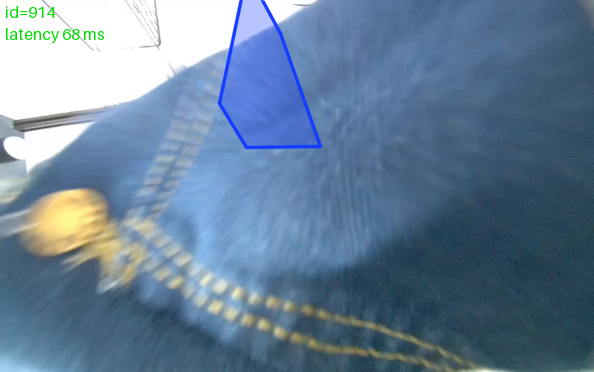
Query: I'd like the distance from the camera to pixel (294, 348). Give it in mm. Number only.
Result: 69
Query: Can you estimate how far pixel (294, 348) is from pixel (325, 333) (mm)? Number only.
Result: 13
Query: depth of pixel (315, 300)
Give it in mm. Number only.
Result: 87
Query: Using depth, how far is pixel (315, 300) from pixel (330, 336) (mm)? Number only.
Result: 14
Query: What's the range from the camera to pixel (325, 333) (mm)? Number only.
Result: 76
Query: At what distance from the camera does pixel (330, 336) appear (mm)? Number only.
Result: 76
